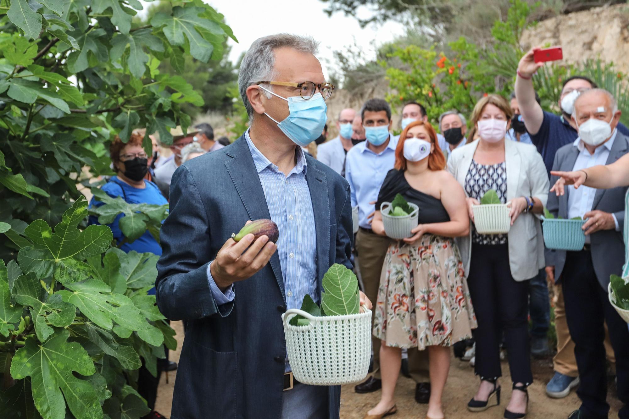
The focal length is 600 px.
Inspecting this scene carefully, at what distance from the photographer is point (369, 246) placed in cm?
506

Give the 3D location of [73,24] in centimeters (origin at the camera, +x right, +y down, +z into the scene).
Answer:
(-118, -91, 294)

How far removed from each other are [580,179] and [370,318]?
190cm

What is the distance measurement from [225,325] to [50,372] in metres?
0.55

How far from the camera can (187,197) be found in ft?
6.45

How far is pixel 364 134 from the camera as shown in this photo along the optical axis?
7.05 m

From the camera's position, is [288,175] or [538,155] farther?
[538,155]

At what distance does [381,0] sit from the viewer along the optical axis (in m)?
19.3

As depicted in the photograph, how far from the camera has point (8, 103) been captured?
271 centimetres

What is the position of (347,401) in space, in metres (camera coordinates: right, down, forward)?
(0.27, 1.56, 4.86)

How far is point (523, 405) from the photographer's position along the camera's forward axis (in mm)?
4355

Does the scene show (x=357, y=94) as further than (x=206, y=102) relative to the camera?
No

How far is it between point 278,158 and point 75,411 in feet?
3.50

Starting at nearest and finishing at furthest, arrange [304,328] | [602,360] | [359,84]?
[304,328], [602,360], [359,84]

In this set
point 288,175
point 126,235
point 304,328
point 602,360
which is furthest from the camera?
point 602,360

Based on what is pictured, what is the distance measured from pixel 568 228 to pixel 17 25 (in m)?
3.26

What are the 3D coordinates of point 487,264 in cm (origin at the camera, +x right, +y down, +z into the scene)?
(127, 41, 440)

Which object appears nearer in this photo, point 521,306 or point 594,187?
point 594,187

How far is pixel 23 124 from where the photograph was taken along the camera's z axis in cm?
306

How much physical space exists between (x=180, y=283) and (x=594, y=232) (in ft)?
9.72

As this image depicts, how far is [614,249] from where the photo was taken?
150 inches

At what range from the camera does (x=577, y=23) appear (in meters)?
11.8

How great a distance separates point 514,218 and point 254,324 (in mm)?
2720
